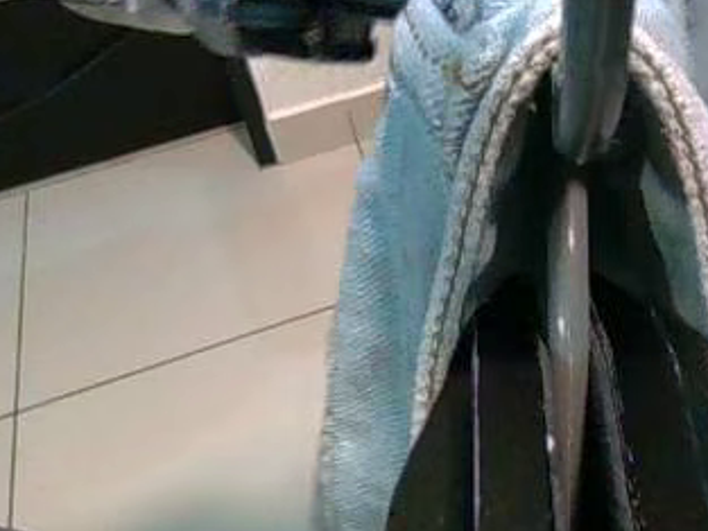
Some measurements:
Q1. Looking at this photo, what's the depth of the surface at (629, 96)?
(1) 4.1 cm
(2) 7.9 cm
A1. 2

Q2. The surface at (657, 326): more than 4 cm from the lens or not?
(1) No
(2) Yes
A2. 2

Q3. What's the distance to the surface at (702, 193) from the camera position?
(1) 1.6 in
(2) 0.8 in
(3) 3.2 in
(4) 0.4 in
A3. 3

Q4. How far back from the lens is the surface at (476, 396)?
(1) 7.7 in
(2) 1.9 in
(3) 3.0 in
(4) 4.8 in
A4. 3

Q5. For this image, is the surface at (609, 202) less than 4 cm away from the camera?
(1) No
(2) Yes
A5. 1

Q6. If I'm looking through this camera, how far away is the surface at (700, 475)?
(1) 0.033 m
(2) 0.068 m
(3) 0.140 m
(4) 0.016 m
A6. 2

